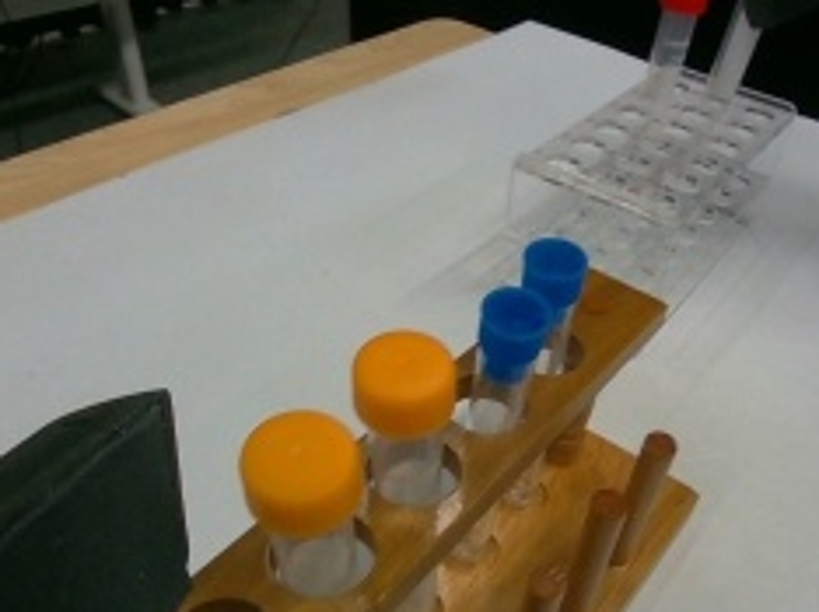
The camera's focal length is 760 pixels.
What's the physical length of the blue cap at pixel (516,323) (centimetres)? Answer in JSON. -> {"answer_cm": 2.1}
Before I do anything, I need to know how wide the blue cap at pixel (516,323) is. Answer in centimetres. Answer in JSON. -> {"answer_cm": 1.4}
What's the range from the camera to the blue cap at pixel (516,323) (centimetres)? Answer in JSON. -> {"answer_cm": 17.6}
